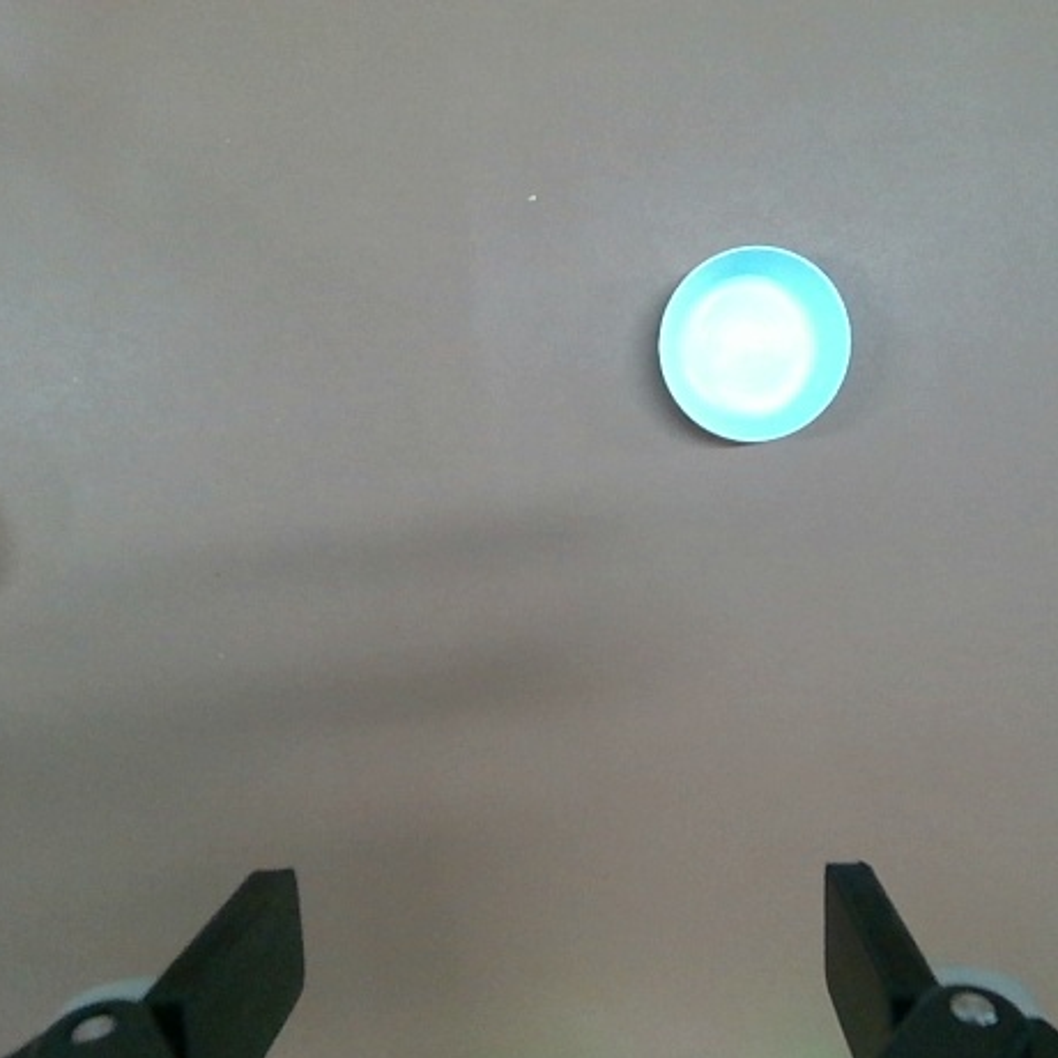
In the real world, how wide is the blue bowl? [inches] 5.0 inches
